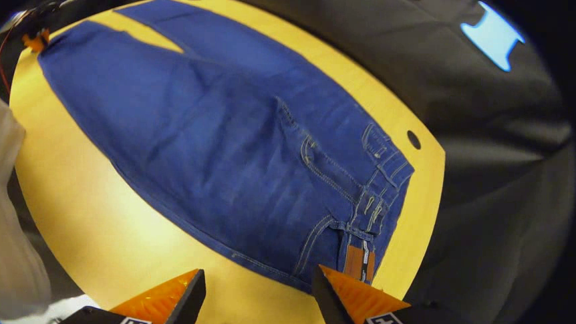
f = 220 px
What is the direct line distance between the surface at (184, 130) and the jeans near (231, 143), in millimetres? I'd say 65mm.
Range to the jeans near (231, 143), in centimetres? About 27cm from the camera.
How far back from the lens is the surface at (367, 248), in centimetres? I'd estimate 28cm.
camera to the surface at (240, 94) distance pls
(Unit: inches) About 12in from the camera.
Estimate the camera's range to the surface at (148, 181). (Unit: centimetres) 20cm or so.
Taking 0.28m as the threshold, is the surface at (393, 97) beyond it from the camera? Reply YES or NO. YES
